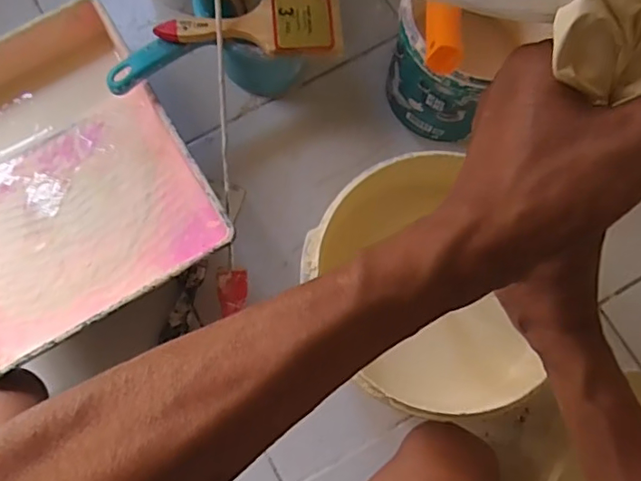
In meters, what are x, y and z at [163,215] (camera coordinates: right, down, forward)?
(-0.169, -0.027, 0.565)

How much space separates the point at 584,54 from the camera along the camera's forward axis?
0.621ft

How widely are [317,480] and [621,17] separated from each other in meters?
0.53

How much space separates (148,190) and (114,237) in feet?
0.21

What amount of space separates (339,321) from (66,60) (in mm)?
619

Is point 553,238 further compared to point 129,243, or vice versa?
point 129,243

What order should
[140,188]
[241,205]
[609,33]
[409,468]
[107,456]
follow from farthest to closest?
[241,205], [140,188], [409,468], [609,33], [107,456]

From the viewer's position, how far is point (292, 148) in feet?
2.23

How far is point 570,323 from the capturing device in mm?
306

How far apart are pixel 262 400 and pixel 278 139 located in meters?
0.54

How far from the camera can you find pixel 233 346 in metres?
0.18

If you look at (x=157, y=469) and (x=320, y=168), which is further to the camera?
(x=320, y=168)

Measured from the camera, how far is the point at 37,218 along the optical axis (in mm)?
572

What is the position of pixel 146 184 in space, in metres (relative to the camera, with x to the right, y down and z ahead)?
(-0.193, -0.062, 0.580)

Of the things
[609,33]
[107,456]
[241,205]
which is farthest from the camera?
[241,205]

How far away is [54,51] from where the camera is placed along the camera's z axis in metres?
0.63

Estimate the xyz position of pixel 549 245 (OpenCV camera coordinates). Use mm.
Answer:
(78, 1, 191)

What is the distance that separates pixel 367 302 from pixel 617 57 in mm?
119

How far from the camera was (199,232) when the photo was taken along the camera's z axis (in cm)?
55.8

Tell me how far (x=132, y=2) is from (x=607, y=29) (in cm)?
69.8

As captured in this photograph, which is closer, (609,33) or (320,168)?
(609,33)

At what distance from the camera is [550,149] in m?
0.19

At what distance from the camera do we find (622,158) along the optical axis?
0.18 metres
